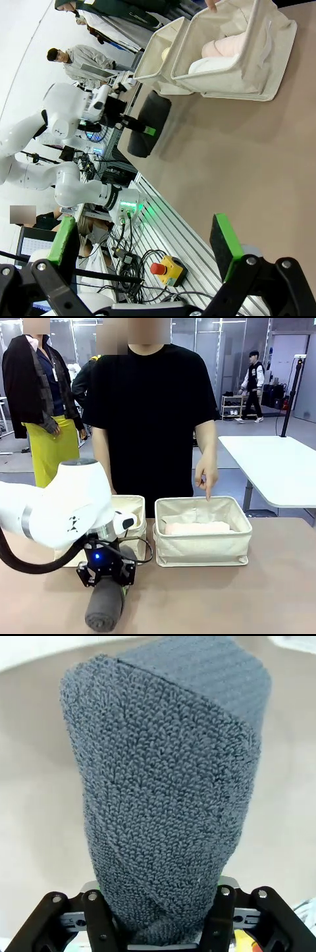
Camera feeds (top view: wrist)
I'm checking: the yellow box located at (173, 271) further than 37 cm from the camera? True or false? true
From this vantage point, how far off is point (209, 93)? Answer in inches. 24.4 in
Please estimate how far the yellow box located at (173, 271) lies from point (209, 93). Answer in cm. 53.2 cm
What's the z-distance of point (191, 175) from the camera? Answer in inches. 24.2 in
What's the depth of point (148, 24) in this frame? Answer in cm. 167.6 cm
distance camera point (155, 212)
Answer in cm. 98.2 cm
